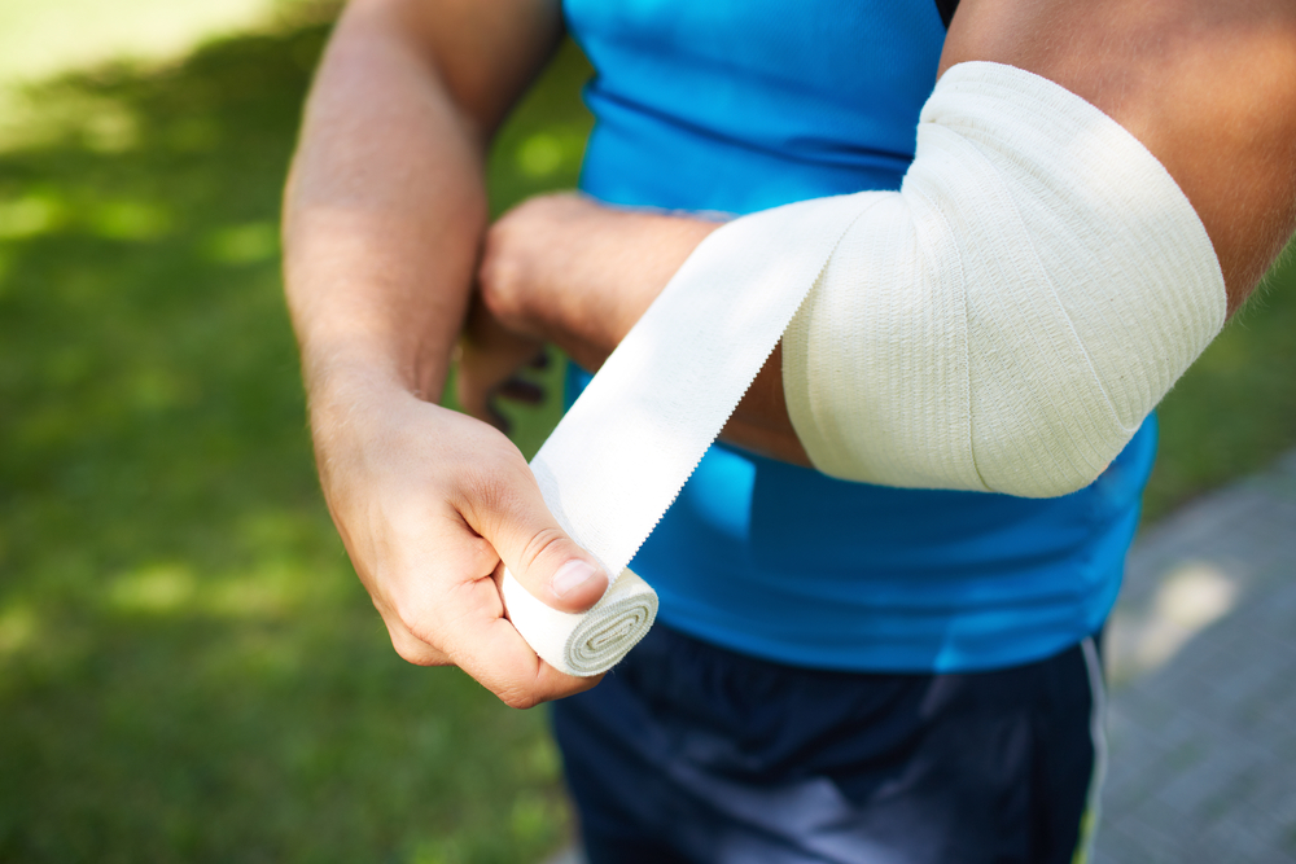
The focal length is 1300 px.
> What's the length of the vector from the bandage roll seen at (x=587, y=628) to the bandage wrapped around elbow seen at (x=1001, y=299)? Give it in inches.
8.8 inches
> Work out how far the bandage wrapped around elbow seen at (x=1001, y=299) is from the camera's viewpoint. Give it in inches.
21.9 inches
> distance from camera to the surface at (x=1014, y=125)? Give it in inches.
22.0 inches
> Quick check: how far is the surface at (x=1068, y=354) from the surface at (x=770, y=584)? Give it in inches.
10.5 inches
> camera to the bandage roll distance pls
Give it in inches.
21.1 inches
> Which has the larger depth value, the surface at (x=1068, y=354) or the surface at (x=770, y=584)?
the surface at (x=770, y=584)
> depth of the surface at (x=740, y=237)
Give it in inches.
24.2 inches
